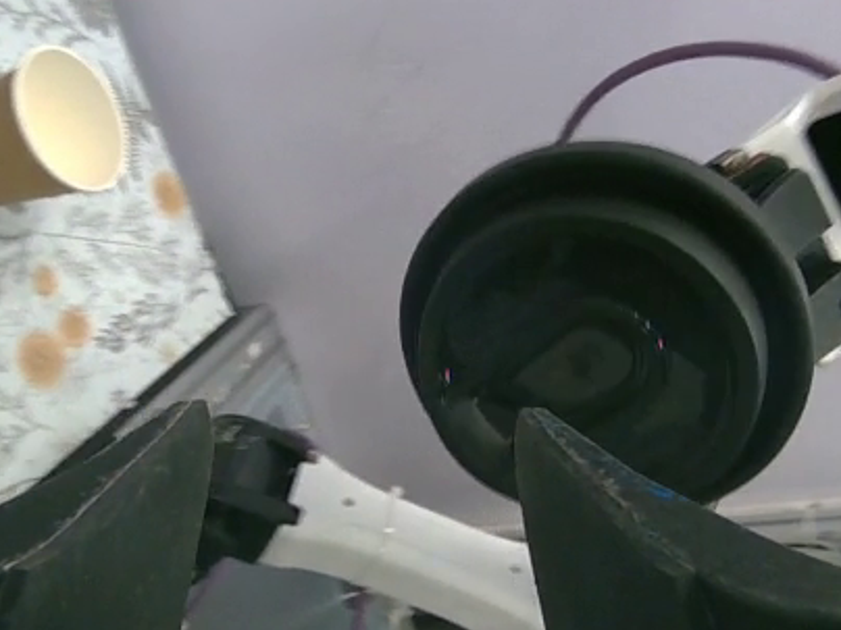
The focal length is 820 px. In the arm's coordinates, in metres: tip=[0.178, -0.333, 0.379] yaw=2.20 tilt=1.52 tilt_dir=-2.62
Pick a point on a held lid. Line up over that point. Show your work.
Held lid: pixel (613, 319)
Where the gripper would land: left of the picture
Gap right in the picture ≈ 0.021 m
Gap up in the picture ≈ 0.023 m
Picture right, in the arm's axes = (cos(yaw), sin(yaw)) = (cos(2.20), sin(2.20)) = (-0.589, 0.808)
Picture up, in the arm's axes = (-sin(yaw), cos(yaw)) = (-0.808, -0.589)
Move = gap right * picture right + gap up * picture up = 0.021 * (-0.589, 0.808) + 0.023 * (-0.808, -0.589) = (-0.031, 0.003) m
Goal = tip + move = (0.178, -0.333) + (-0.031, 0.003) = (0.147, -0.330) m
Distance to move = sqrt((-0.031)^2 + 0.003^2) = 0.031 m
Lined up to begin with (within 0.02 m)? 0.031 >= 0.02, so no
